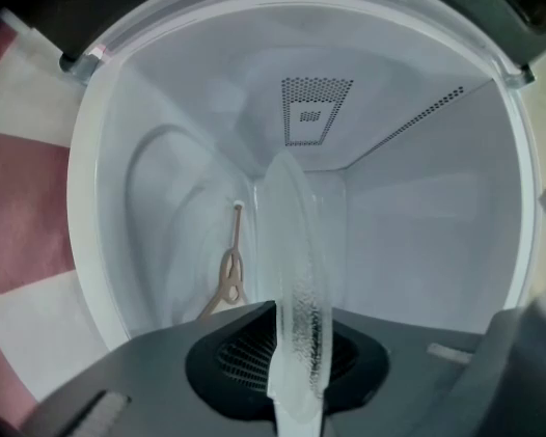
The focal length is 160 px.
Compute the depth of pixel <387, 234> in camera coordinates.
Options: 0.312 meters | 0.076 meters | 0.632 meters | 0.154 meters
0.154 meters
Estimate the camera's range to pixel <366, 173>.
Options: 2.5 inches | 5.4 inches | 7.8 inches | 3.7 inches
7.8 inches
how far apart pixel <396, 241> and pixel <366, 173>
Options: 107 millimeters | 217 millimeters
107 millimeters
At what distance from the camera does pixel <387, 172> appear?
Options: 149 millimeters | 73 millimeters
149 millimeters
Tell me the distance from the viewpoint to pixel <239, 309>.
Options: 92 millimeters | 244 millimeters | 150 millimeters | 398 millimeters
92 millimeters
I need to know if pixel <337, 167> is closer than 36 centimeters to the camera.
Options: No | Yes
Yes
